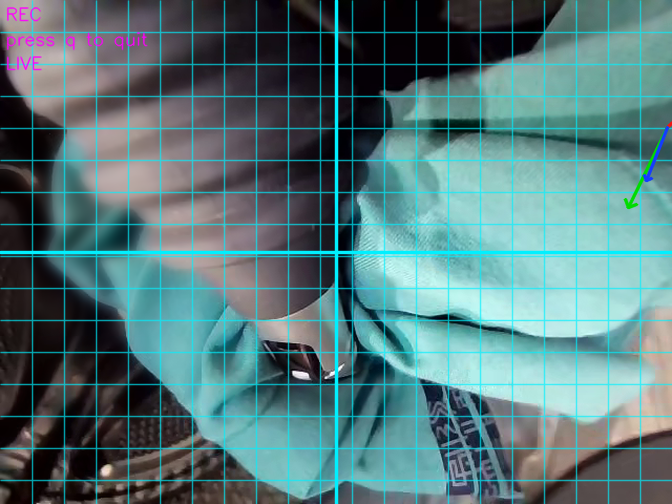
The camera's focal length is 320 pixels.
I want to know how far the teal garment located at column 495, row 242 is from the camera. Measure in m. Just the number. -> 0.064
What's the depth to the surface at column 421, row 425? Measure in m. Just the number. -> 0.108
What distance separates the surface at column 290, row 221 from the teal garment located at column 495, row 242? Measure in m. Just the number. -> 0.042
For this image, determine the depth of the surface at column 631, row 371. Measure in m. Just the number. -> 0.070
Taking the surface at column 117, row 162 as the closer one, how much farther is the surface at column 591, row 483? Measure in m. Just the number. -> 0.083
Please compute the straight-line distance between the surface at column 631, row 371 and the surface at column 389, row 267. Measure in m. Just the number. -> 0.059
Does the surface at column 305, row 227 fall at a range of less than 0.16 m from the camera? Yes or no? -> Yes
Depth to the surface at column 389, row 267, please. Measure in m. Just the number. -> 0.075
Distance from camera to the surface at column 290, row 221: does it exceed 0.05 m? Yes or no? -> Yes
